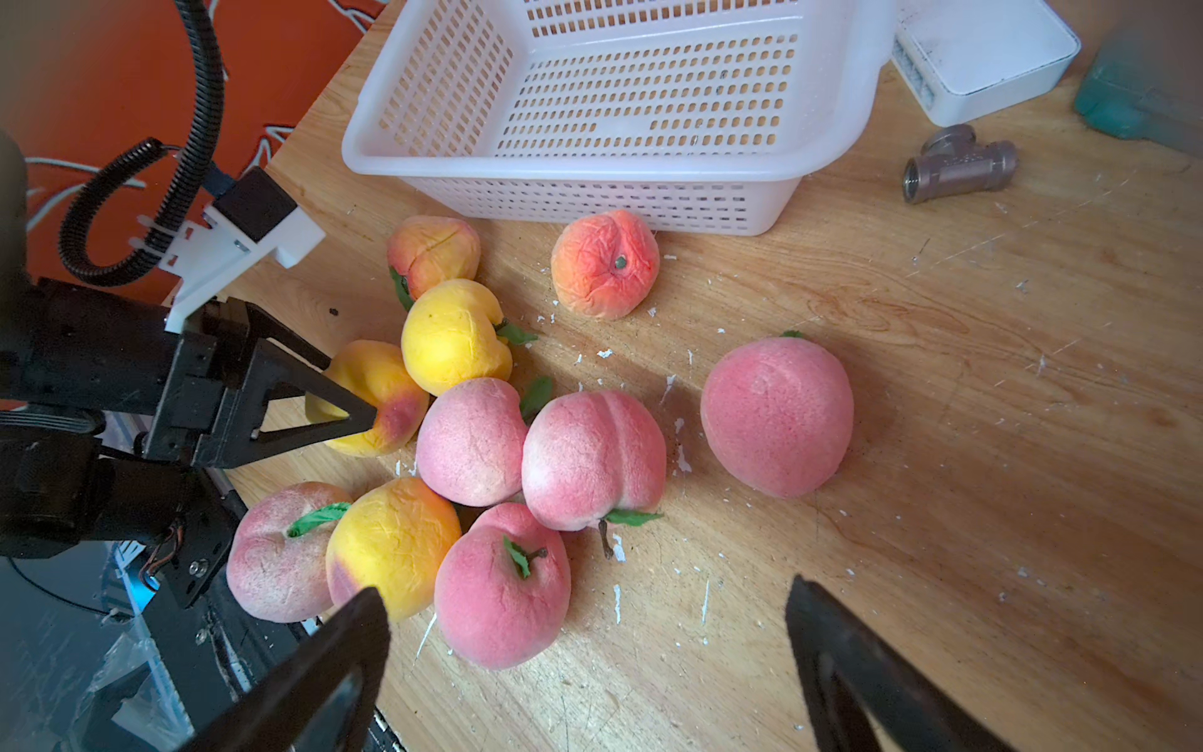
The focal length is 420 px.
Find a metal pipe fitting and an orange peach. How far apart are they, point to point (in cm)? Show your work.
Metal pipe fitting: at (954, 165), depth ≈ 24.6 cm
Orange peach: at (608, 252), depth ≈ 26.0 cm
Gap in the image plane ≈ 20.7 cm
Depth gap = 26.0 - 24.6 = 1.4 cm
Distance = √(gap in the image plane² + depth gap²) = √(20.7² + 1.4²) = 20.7 cm
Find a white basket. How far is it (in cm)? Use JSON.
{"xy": [541, 111], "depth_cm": 40.8}
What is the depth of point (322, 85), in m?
0.62
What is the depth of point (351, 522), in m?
0.24
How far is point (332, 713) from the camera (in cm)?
8.2
